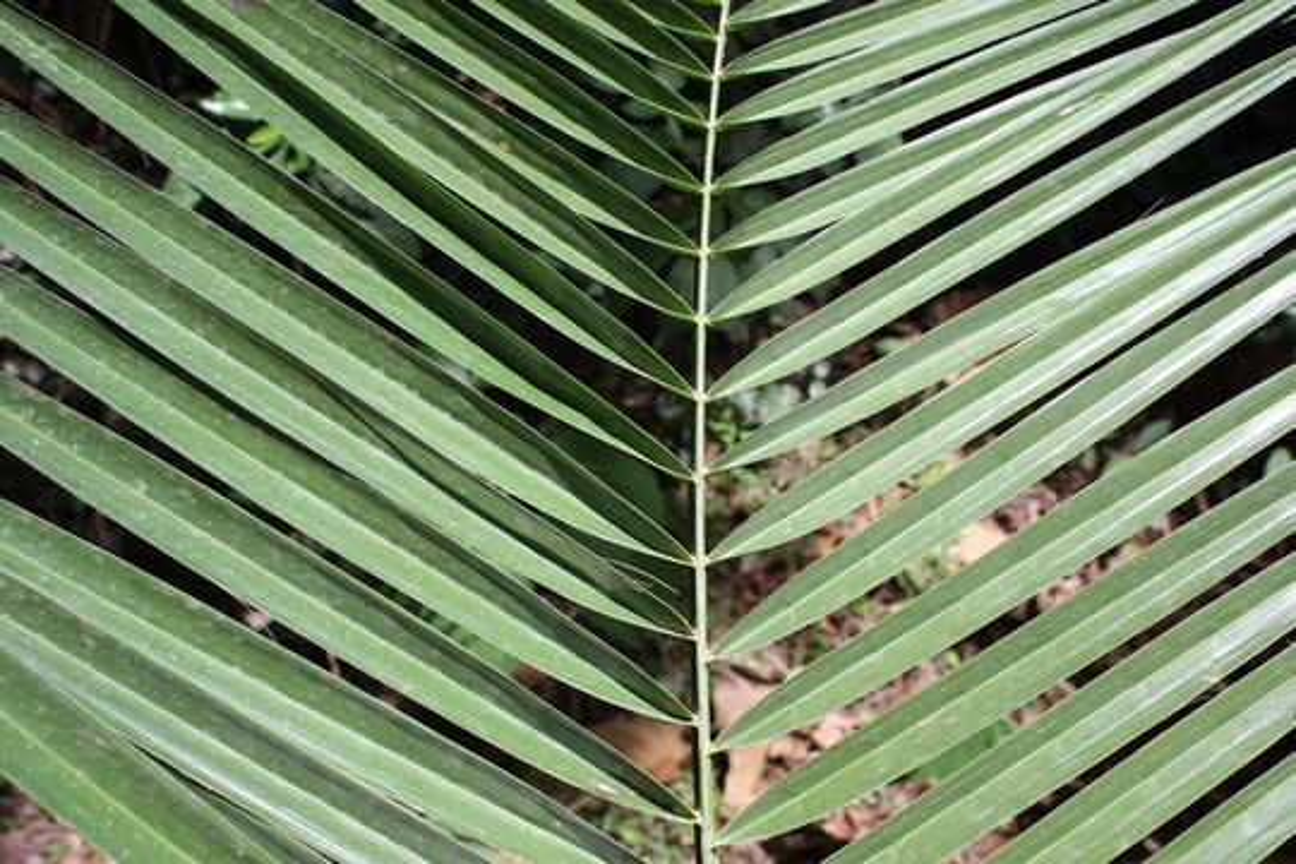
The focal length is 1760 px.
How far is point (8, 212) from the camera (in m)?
0.695
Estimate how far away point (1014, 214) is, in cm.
79.2
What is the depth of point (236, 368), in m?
0.704
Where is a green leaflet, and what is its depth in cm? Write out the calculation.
Pixel: (1047, 351)
Endpoints: (716, 553), (1292, 174)
Apparent span = sqrt((1292 - 716)^2 + (553 - 174)^2) = 690 px
Actual span ≈ 30.0 cm
Distance from the camera = focal length * actual span / apparent span = 1760 * 30.0 / 690 = 76.5 cm
